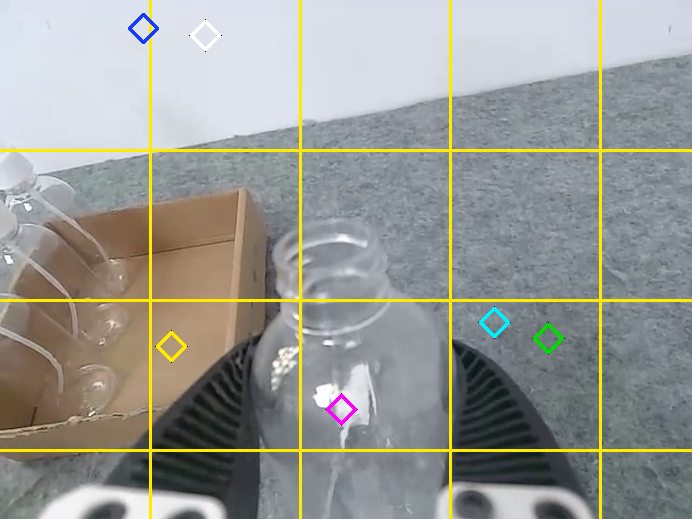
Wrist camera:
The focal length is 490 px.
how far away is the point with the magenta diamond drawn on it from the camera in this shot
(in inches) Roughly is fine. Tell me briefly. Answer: 4 inches.
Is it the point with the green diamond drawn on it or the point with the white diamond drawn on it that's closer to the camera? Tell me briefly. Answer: The point with the green diamond drawn on it, by the look of it.
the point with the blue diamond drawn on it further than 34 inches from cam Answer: No.
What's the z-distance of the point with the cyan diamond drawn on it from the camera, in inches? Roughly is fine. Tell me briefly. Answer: The camera is 13 inches from the point with the cyan diamond drawn on it.
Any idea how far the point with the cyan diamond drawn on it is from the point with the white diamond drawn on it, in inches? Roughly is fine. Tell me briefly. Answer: My estimate is 12 inches.
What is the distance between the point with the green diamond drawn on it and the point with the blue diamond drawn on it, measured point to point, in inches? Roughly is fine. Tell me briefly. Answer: Somewhere around 15 inches.
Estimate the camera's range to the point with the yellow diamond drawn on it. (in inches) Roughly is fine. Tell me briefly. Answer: Close to 13 inches.
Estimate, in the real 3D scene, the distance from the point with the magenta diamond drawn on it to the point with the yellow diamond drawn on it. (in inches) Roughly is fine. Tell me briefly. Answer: Around 11 inches, point to point.
